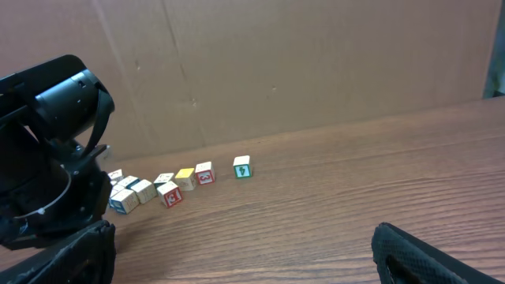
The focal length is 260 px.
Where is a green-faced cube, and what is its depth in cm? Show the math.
Location: (242, 170)
Edge pixels: (240, 156), (244, 178)
Span in the image = √((244 - 240)² + (178 - 156)²) = 22 px
Physical span ≈ 4.1 cm
Depth = focal length × physical span / span in the image = 260 × 4.1 / 22 = 48.5 cm
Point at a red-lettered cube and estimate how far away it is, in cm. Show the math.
Location: (203, 170)
Edge pixels: (202, 163), (207, 183)
Span in the image = √((207 - 202)² + (183 - 163)²) = 21 px
Physical span ≈ 3.7 cm
Depth = focal length × physical span / span in the image = 260 × 3.7 / 21 = 45.8 cm
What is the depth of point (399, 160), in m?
0.436
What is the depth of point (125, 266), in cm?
34.2
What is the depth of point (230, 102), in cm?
60.4
